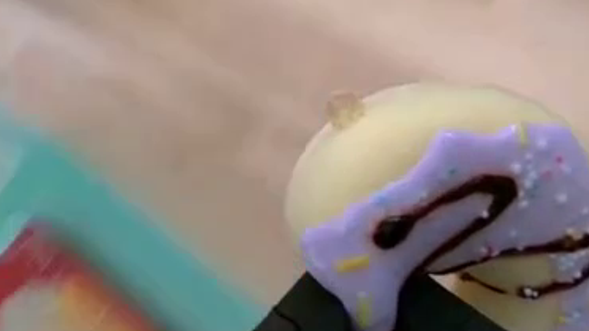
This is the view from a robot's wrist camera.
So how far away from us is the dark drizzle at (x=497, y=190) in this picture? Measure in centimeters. about 8.6 cm
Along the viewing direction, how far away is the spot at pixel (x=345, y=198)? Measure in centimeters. about 8.4 cm
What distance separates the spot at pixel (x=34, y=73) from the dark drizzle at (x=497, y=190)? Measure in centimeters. about 34.4 cm
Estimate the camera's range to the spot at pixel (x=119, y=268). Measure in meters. about 0.302 m
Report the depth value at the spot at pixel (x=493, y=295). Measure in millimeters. about 100 mm
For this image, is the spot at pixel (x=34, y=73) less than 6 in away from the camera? no
